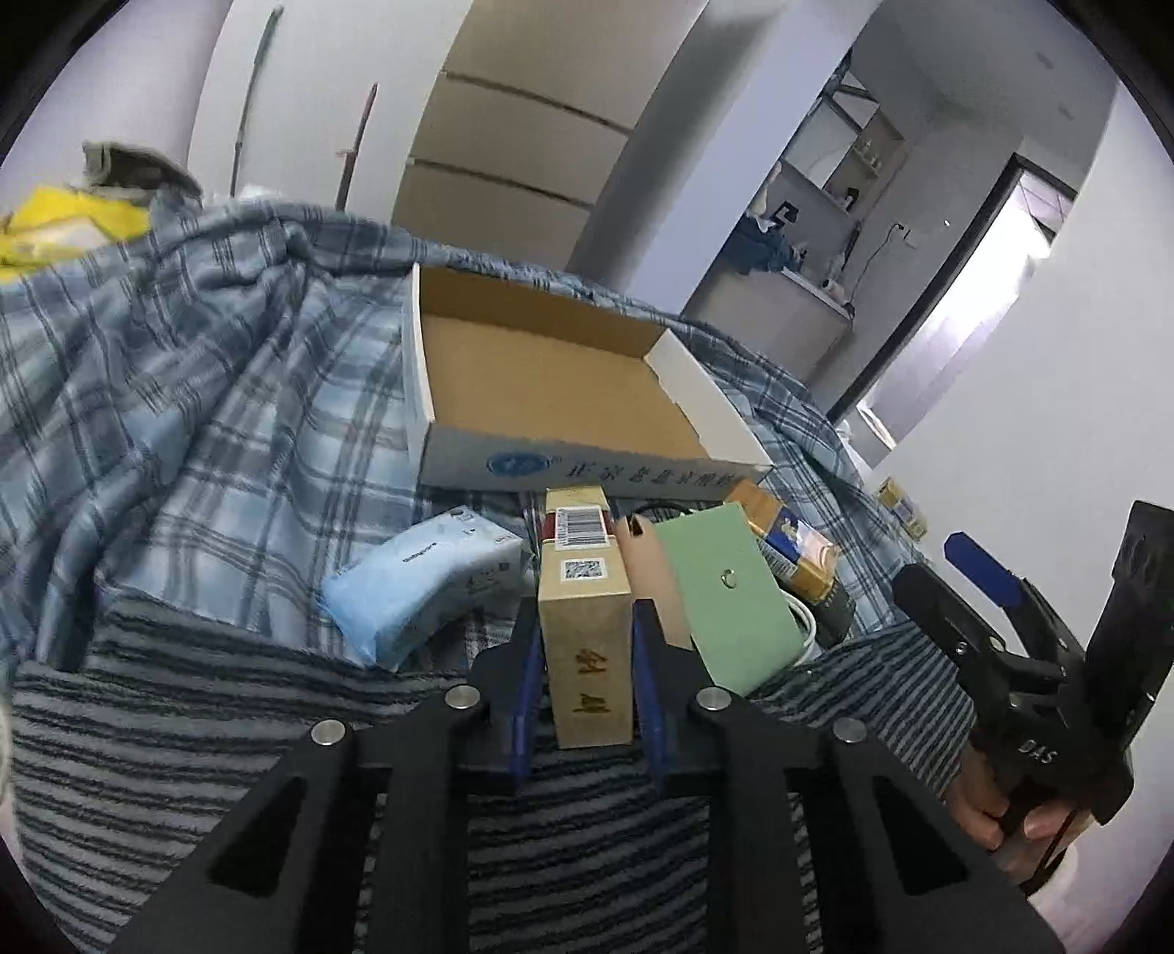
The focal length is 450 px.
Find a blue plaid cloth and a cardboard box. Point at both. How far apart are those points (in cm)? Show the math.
Blue plaid cloth: at (218, 505), depth ≈ 15.2 cm
Cardboard box: at (585, 594), depth ≈ 10.9 cm
Offset across the image ≈ 16.5 cm
Depth offset = 15.2 − 10.9 = 4.3 cm
Total distance = √(offset across the image² + depth offset²) = √(16.5² + 4.3²) = 17.1 cm
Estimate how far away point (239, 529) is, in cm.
14.9
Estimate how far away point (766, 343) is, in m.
1.673
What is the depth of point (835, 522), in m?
0.375
